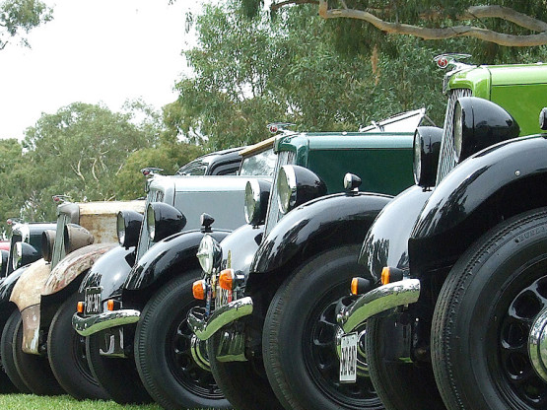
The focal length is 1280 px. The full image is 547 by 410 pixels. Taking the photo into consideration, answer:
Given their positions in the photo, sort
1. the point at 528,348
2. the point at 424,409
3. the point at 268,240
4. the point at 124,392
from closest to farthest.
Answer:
the point at 528,348
the point at 424,409
the point at 268,240
the point at 124,392

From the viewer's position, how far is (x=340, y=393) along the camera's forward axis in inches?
250

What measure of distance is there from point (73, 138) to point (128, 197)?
15.7m

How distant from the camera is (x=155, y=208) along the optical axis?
33.8 ft

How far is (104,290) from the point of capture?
380 inches

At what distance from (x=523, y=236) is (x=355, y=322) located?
775mm

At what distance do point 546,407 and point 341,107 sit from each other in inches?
877

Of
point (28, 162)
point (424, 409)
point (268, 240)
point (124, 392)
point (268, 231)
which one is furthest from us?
point (28, 162)

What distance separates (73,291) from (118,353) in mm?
2575

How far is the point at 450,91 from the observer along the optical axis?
243 inches

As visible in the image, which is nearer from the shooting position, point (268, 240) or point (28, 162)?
point (268, 240)

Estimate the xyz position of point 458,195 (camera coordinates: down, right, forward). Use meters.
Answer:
(-0.03, 0.66, 4.55)

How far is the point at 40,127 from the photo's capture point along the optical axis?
63593 millimetres

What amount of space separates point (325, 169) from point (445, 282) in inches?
157

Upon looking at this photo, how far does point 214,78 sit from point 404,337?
27590mm

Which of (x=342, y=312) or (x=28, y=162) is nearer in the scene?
(x=342, y=312)

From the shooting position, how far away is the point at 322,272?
20.8 feet

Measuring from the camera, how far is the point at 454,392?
175 inches

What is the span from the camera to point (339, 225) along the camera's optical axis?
6.49 metres

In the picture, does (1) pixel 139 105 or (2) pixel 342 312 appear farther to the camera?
(1) pixel 139 105

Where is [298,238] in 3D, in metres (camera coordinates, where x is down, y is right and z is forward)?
(0.16, 0.12, 6.40)

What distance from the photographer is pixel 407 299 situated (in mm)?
4679

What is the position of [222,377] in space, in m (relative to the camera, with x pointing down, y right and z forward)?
(1.00, -0.30, 7.41)
